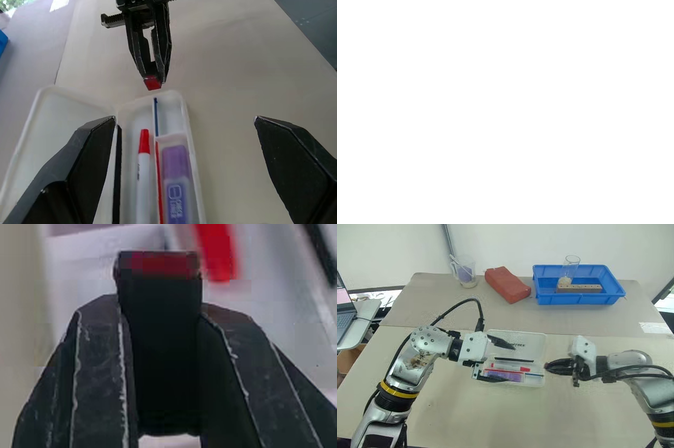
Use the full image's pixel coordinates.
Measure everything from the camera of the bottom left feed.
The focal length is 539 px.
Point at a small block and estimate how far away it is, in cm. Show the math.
Pixel: (161, 326)
Edges: (158, 253), (158, 436)
Apparent size = 436 − 253 = 183 px
Real size ≈ 3.0 cm
Distance from the camera = focal length × real size / apparent size = 539 × 3.0 / 183 = 8.8 cm
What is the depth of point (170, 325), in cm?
8.5
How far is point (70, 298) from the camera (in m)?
0.17
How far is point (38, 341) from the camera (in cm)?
16.3
